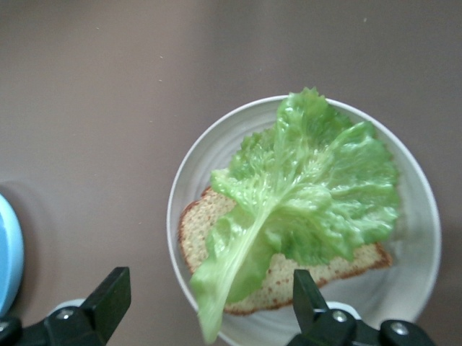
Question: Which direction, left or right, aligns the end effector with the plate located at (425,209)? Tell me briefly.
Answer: I'd say right.

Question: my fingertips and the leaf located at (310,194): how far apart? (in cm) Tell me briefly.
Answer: Close to 8.0 cm.

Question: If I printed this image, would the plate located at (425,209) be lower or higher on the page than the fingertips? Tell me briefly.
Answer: The plate located at (425,209) is higher in the image.

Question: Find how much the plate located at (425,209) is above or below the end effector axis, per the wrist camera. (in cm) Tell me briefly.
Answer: 3.6 cm up in the tool frame.

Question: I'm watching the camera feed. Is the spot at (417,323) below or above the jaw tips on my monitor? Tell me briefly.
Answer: In the image, the spot at (417,323) is below the jaw tips.

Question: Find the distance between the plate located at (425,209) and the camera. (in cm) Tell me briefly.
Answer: I'd say 17.6 cm.

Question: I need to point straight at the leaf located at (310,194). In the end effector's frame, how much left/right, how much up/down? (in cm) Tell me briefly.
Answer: You'd move 6.2 cm right and 4.3 cm up.

